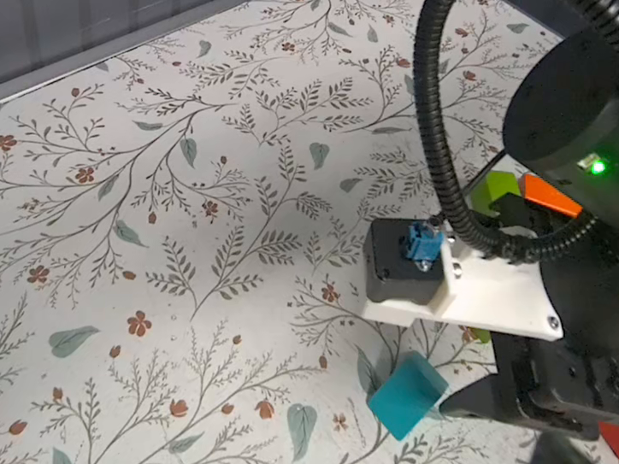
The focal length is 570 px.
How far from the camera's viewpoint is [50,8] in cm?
49.8

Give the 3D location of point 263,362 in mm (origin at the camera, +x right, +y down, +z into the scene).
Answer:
(-34, 81, 412)

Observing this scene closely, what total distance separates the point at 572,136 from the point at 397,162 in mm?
334

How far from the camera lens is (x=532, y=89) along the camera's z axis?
24.3cm

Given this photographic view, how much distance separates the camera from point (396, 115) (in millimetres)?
579

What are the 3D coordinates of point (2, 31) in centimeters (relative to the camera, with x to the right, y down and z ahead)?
(-28.1, -17.1, 47.8)

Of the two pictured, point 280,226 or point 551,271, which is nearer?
point 551,271

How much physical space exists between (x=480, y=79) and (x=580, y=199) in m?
0.443

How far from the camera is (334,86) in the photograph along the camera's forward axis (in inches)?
22.94

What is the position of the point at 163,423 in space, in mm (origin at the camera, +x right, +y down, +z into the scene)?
(-94, 110, 373)

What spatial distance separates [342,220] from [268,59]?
0.644 feet

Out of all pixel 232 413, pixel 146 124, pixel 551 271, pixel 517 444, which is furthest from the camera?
pixel 146 124

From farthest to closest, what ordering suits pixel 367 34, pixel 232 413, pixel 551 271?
pixel 367 34
pixel 232 413
pixel 551 271

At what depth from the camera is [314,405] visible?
15.91 inches

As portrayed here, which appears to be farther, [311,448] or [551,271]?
[311,448]

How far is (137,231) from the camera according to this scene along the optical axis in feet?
1.446

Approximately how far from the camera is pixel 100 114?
494 mm

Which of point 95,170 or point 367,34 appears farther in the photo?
point 367,34

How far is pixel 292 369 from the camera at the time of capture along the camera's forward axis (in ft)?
1.357

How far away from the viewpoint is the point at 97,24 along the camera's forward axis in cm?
55.3

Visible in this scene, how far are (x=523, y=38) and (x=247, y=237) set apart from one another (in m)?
0.450

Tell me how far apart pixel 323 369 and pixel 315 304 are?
4.6 centimetres

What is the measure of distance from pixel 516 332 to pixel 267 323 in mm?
186
